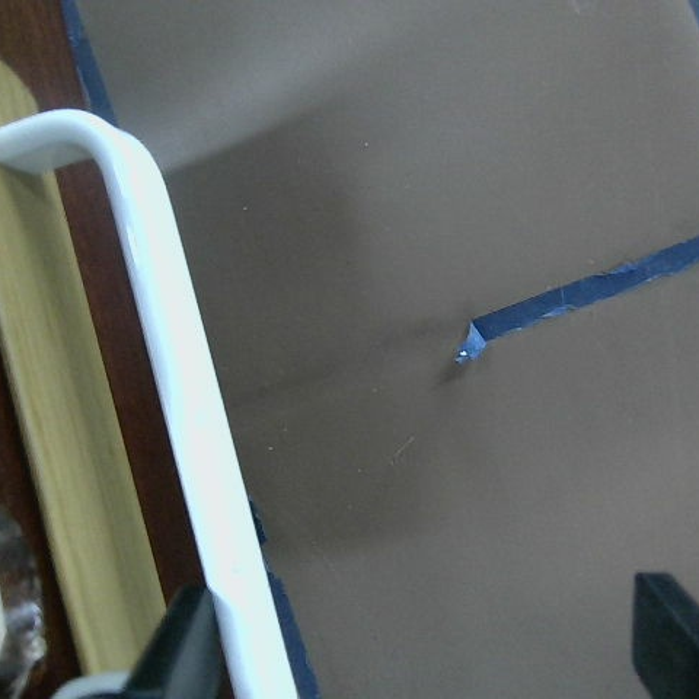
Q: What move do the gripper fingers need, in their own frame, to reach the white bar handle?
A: 0.080 meters to the left, 0.104 meters up, 0.010 meters back
